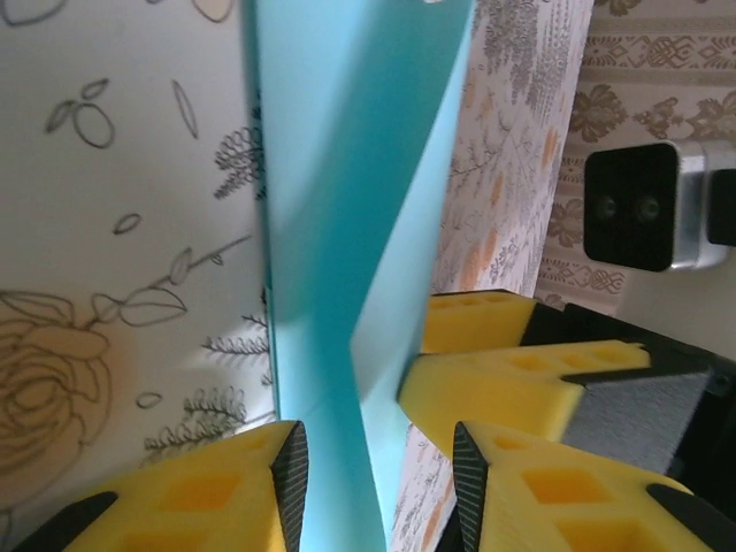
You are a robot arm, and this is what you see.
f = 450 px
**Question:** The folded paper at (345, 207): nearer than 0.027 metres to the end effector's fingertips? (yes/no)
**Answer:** No

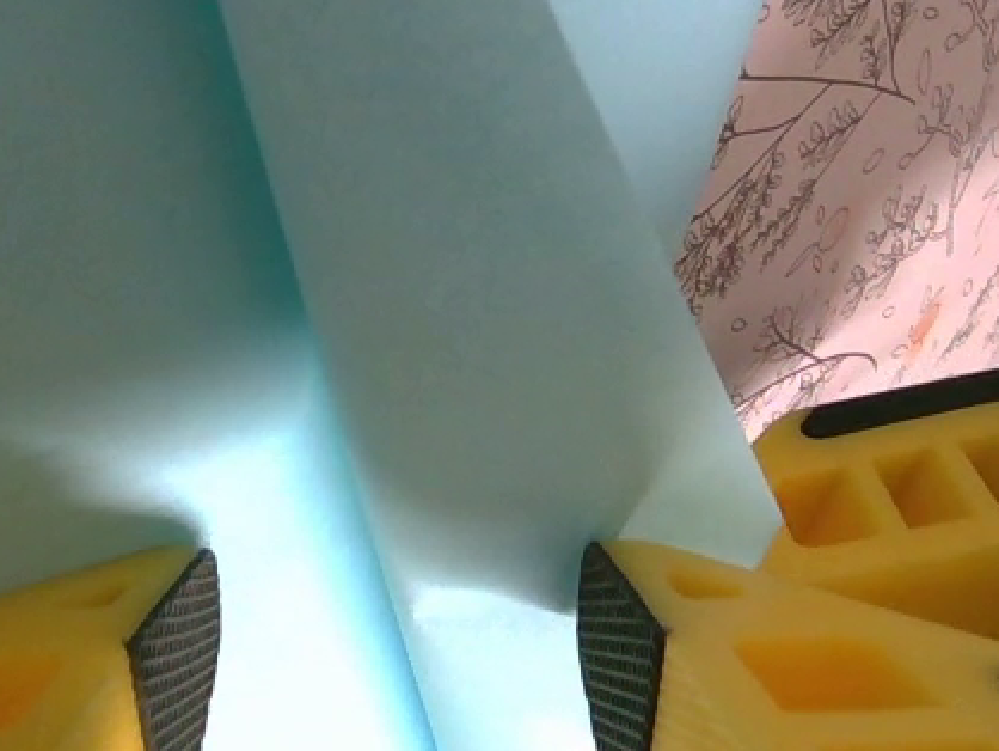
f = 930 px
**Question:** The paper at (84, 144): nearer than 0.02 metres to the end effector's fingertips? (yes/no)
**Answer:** No

